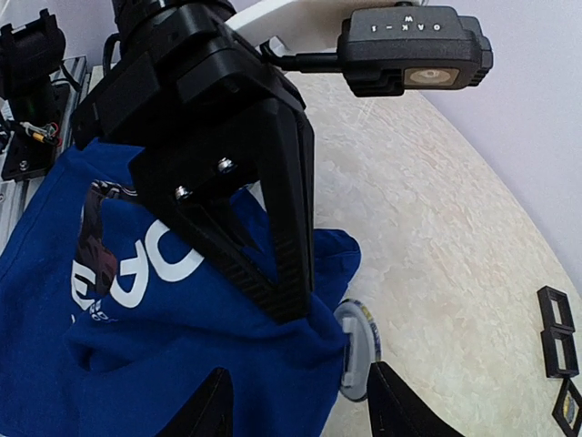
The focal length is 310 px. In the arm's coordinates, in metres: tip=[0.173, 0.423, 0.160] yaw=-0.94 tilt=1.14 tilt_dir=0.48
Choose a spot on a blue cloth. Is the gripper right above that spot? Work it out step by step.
Blue cloth: at (110, 343)
Spot straight below the gripper: (238, 407)
Gap right in the image ≈ -0.082 m
Gap up in the image ≈ 0.019 m
Image right, in the arm's axes = (cos(yaw), sin(yaw)) = (cos(-0.94), sin(-0.94)) = (0.590, -0.808)
Image up, in the arm's axes = (-sin(yaw), cos(yaw)) = (0.808, 0.590)
Move = gap right × image right + gap up × image up = -0.082 × (0.590, -0.808) + 0.019 × (0.808, 0.590) = (-0.033, 0.077) m
Goal = tip + move = (0.173, 0.423) + (-0.033, 0.077) = (0.140, 0.500) m
Length of the move = √((-0.033)² + 0.077²) = 0.084 m
Lined up (within 0.02 m)? 0.084 ≥ 0.02, so no
